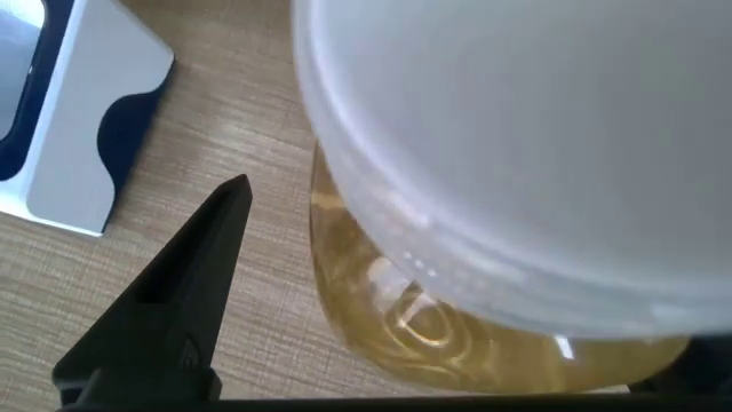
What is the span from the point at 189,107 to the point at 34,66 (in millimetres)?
66

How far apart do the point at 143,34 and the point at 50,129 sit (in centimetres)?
6.6

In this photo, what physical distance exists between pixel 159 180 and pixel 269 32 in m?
0.104

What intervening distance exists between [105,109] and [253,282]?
0.376 ft

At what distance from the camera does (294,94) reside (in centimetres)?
21.0

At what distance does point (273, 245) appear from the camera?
0.195 meters

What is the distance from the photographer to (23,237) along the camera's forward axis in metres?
0.193

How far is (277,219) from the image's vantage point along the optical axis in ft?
0.648

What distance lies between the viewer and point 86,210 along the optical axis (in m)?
0.186

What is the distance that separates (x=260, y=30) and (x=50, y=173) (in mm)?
129

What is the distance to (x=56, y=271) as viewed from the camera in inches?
7.50

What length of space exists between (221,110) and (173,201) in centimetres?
5.6

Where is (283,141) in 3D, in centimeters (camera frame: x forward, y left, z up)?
(20.5, 4.5, 3.4)

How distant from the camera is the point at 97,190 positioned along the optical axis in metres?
0.190

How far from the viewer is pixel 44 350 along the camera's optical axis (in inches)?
7.25

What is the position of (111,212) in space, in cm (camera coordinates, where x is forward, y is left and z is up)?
(19.6, 13.5, -0.4)

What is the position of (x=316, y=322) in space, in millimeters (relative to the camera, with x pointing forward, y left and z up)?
(189, 25, -60)

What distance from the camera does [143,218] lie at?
0.196 meters
